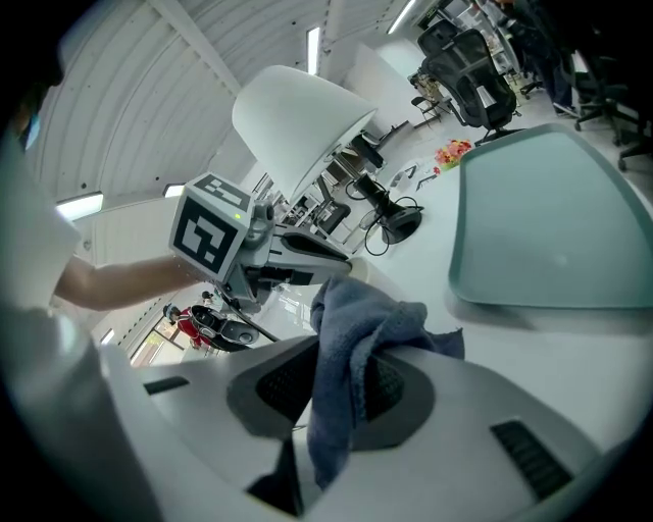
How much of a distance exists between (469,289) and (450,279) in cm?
2.4

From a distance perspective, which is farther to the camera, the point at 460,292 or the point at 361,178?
the point at 361,178

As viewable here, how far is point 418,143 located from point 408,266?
3726 mm

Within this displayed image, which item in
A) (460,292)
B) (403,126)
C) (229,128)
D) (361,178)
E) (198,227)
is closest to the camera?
(198,227)

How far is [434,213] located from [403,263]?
11.6 centimetres

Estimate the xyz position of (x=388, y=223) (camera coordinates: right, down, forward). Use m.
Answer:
(0.104, -0.064, 0.267)

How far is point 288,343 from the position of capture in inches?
3.39

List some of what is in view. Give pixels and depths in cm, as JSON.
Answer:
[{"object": "blue-grey cloth", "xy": [357, 337], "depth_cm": 7.9}]

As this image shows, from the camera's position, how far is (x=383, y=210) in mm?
276

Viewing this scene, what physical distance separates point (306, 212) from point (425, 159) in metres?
3.057

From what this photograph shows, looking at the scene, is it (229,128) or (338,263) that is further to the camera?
(229,128)

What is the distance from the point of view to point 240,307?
0.189 meters

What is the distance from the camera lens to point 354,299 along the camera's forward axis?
0.104 meters

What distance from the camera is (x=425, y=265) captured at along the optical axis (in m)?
0.202

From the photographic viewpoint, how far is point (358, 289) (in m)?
0.111

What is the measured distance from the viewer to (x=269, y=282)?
6.59 inches

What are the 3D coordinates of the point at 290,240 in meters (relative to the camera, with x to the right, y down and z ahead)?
(-0.052, -0.024, 0.193)

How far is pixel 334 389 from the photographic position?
74 mm
